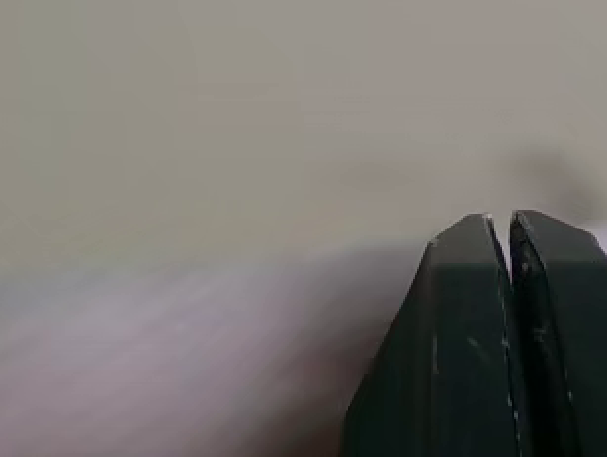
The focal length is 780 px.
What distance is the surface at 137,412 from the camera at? 3 inches
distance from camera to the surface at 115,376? 3 inches
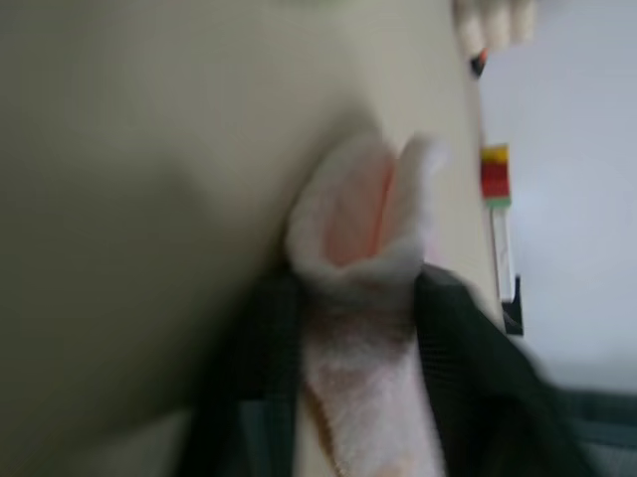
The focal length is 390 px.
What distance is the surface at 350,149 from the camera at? 5 inches
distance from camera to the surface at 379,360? 4 inches
